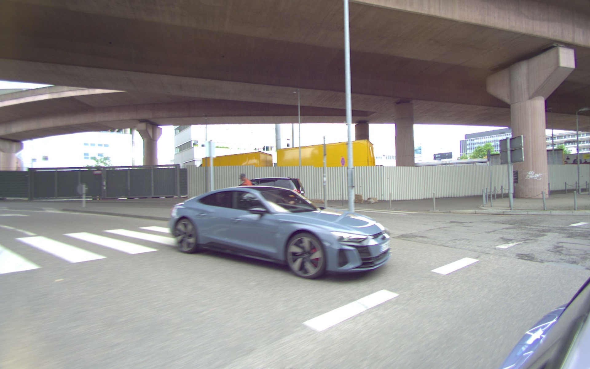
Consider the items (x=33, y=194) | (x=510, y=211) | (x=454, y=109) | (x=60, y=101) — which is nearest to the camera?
(x=510, y=211)

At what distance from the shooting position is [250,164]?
23.3m

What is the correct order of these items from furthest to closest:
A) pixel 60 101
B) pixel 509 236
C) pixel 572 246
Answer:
pixel 60 101 → pixel 509 236 → pixel 572 246

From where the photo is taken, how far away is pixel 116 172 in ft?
78.2

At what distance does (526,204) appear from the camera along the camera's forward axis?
1651 centimetres

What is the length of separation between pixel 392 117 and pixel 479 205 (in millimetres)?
26552

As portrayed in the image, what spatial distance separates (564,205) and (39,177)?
35.1 meters

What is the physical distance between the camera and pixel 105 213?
45.2ft

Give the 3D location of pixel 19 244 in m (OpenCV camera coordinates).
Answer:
(-6.27, 1.41, 7.04)

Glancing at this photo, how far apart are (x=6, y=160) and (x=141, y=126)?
1148 inches

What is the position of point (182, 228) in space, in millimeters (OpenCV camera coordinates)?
(-2288, 950, 6429)

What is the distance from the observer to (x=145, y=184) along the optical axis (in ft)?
78.0

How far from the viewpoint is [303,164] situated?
23.1 m

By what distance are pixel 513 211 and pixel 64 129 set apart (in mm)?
55101

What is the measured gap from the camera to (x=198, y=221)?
243 inches

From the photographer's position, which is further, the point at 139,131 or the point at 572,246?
the point at 139,131

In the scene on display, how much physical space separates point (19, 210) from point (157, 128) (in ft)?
95.9

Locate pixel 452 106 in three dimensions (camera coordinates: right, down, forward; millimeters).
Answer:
(19250, -8514, 36446)

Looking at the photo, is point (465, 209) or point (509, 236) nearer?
point (509, 236)

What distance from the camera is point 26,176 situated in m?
23.9

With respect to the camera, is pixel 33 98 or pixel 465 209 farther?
pixel 33 98

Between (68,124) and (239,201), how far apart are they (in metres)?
49.1

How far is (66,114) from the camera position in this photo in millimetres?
43196
